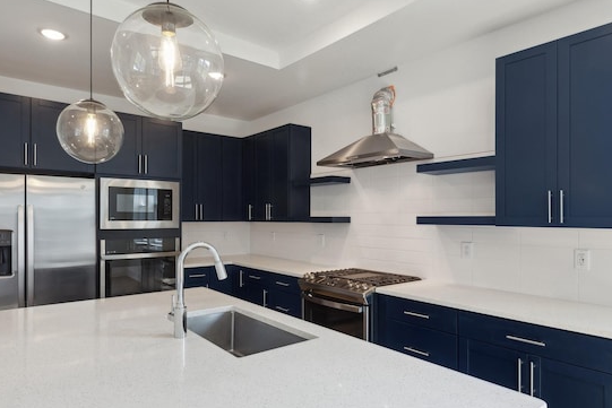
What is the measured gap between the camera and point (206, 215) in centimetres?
446

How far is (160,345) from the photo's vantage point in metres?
1.56

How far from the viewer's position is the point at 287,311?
355cm

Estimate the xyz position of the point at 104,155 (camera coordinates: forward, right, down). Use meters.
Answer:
(2.25, -1.14, -0.28)

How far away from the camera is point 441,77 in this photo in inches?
122

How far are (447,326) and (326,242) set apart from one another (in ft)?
6.00

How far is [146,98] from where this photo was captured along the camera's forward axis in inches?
48.6

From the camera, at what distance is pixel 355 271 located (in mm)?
3496

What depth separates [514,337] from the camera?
209 cm

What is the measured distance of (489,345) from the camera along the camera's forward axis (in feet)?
7.21

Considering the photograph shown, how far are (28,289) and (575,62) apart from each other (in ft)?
13.1

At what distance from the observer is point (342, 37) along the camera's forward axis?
9.40ft

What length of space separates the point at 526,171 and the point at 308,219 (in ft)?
6.71

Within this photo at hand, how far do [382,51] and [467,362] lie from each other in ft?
7.32

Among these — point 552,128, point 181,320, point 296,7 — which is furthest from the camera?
point 296,7

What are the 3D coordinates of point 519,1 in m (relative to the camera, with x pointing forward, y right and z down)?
(2.40, 1.25, -1.19)

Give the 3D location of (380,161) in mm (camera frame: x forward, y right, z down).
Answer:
(3209, 590, -340)

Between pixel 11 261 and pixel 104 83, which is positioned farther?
pixel 104 83

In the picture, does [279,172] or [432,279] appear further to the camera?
[279,172]

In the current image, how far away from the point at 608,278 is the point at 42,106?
4.19 meters

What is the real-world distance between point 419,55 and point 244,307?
7.72ft

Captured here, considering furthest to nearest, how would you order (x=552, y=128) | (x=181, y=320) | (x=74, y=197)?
(x=74, y=197)
(x=552, y=128)
(x=181, y=320)
